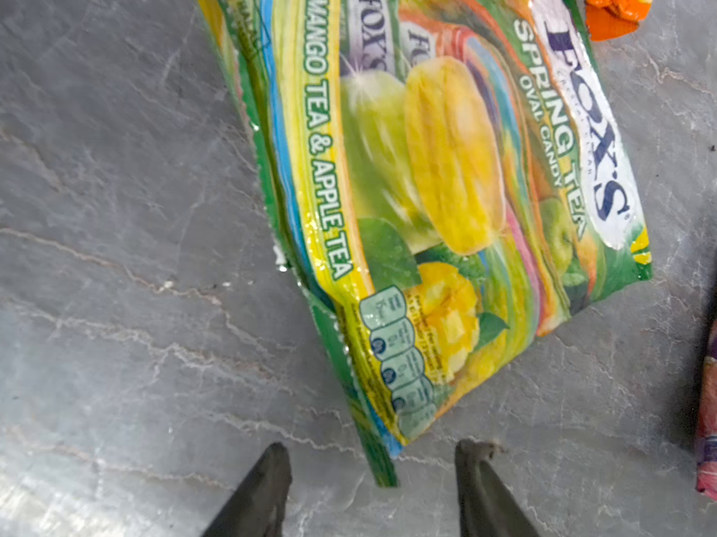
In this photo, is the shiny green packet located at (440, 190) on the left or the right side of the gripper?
Right
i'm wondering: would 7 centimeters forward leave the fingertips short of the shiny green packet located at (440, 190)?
No
